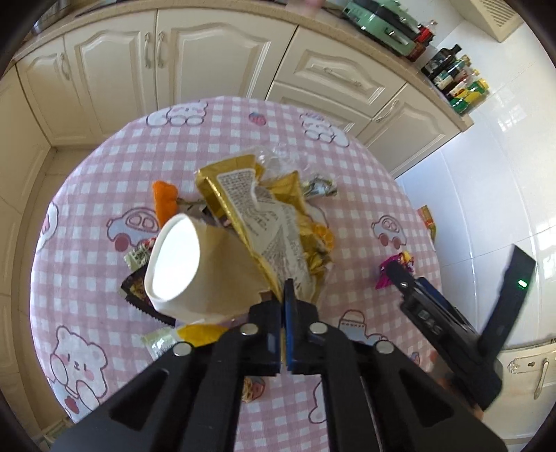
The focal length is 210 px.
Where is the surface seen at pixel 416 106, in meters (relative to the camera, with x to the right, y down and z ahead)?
(0.517, -0.474, 0.580)

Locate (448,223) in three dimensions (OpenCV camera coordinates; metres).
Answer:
(0.752, -0.038, 0.735)

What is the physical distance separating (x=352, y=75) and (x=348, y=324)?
0.70 m

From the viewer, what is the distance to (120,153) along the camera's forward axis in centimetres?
17.6

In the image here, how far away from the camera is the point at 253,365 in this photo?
0.215 feet

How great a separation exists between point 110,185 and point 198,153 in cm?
10.3

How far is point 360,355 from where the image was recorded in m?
0.07

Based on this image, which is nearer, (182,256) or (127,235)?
(182,256)

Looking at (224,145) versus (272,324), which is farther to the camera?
(224,145)

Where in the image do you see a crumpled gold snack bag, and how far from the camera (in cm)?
(244,198), 11.3 cm

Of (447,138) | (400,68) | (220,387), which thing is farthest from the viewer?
(447,138)

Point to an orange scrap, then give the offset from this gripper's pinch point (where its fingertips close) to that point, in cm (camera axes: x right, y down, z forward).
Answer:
(165,199), offset (-9.2, -6.1, 2.2)

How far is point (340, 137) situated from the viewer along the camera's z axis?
11.44 inches

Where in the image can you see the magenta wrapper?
(384,279)

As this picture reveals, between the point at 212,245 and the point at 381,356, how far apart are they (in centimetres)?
9.3

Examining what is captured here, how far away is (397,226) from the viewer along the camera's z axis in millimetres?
276

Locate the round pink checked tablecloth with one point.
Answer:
(104, 180)

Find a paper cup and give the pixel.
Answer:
(173,258)

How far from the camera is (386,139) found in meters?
0.79

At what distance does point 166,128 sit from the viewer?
203 millimetres

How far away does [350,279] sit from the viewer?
0.22 m

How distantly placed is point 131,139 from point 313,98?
64.3 centimetres
